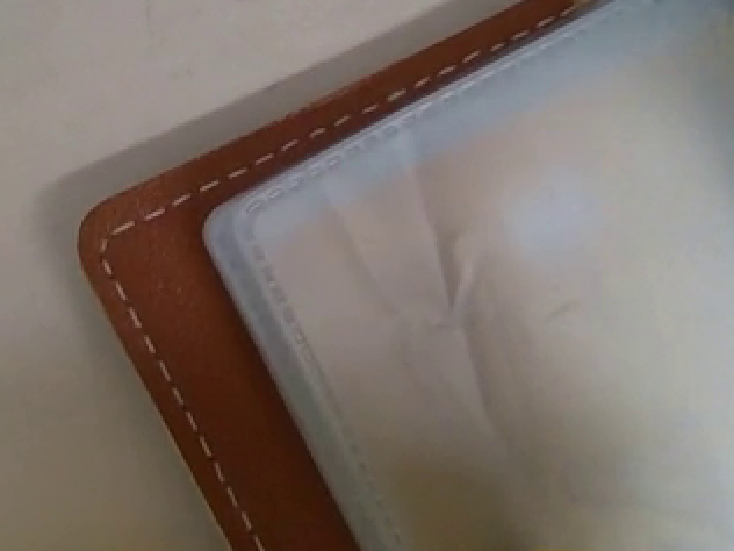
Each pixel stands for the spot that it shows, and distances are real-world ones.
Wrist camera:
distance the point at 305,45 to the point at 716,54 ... 2 inches
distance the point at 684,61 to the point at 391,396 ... 2 inches
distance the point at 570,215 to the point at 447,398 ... 1 inch
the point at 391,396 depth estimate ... 4 inches
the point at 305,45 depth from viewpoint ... 4 inches
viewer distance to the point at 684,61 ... 4 inches
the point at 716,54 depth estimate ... 4 inches
